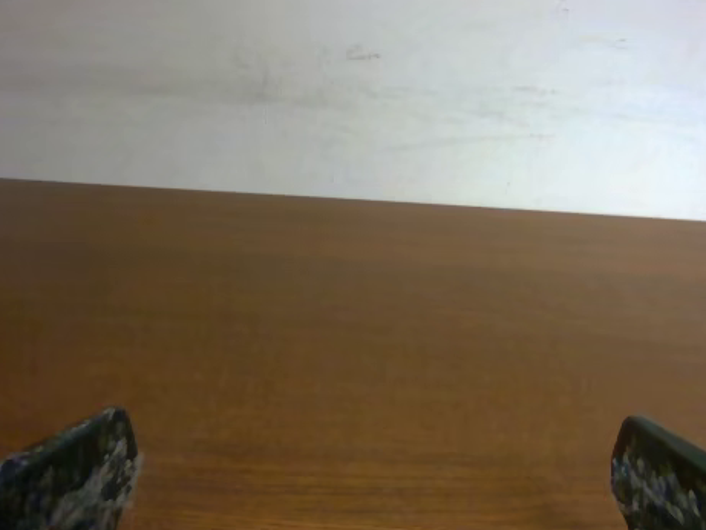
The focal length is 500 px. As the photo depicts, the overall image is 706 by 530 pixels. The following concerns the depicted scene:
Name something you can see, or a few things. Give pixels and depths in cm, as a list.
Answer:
- pale wall [383, 78]: 56.0 cm

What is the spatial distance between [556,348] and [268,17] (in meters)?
0.447

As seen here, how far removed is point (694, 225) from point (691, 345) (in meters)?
0.270

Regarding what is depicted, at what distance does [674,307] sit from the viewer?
1.437 ft

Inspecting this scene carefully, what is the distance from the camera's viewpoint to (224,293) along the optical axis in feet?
1.470

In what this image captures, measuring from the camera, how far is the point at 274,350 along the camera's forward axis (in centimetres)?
38.4

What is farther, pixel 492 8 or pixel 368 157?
pixel 368 157

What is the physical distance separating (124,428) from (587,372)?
349 millimetres

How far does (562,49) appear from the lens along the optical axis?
523 millimetres

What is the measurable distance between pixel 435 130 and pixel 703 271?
32.7 cm

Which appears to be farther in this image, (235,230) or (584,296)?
(235,230)

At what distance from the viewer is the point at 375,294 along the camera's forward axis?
0.451 meters

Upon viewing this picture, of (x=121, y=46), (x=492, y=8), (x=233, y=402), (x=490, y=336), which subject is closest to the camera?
(x=233, y=402)

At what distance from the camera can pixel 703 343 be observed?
0.393 metres

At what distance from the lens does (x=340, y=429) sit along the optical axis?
31.7 centimetres

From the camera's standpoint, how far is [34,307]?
42.7cm

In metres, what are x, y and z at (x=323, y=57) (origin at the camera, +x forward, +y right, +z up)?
(0.555, -0.032, 0.231)

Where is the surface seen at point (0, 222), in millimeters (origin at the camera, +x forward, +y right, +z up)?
(561, -382, 46)
